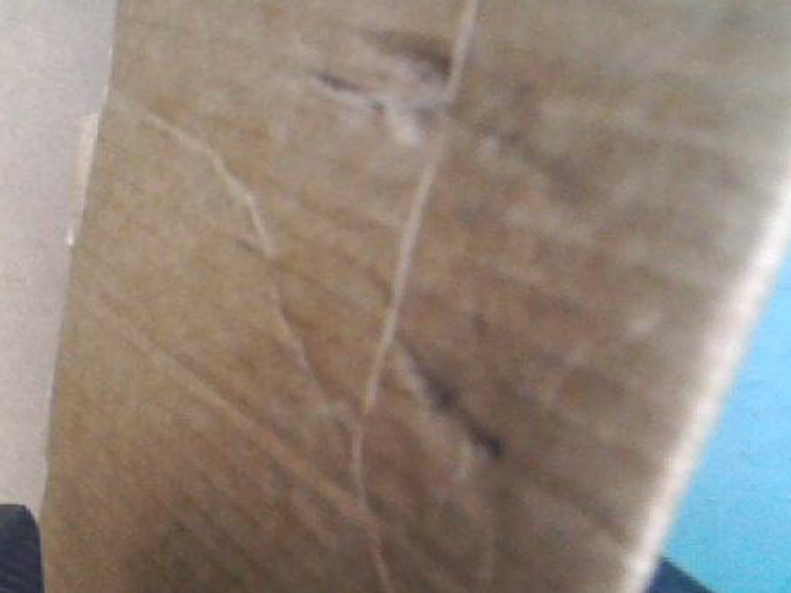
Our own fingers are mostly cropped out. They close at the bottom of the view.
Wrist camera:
Question: Sideways distance, fingertips to the scratched board at (397, 365) (cm)?
Answer: Looks like 1 centimetre to the right.

Question: The scratched board at (397, 365) is how far from the camera (cm)?
Answer: 8 centimetres, roughly.

